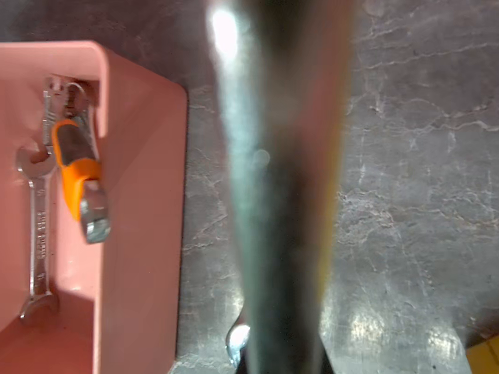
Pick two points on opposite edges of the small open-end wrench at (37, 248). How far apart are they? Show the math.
Physical span ≈ 13.3 cm
Edges: (36, 162), (38, 319)
Span in pixels = sqrt((38 - 36)^2 + (319 - 162)^2) = 157 px
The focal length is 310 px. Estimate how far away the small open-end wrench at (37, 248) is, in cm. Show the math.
Distance from the camera = focal length * physical span / span in pixels = 310 * 13.3 / 157 = 26.3 cm
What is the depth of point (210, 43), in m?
0.23
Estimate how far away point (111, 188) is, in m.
0.17
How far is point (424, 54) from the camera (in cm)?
18.9
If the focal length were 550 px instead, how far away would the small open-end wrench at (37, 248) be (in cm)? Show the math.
Distance from the camera = focal length * physical span / span in pixels = 550 * 13.3 / 157 = 46.6 cm
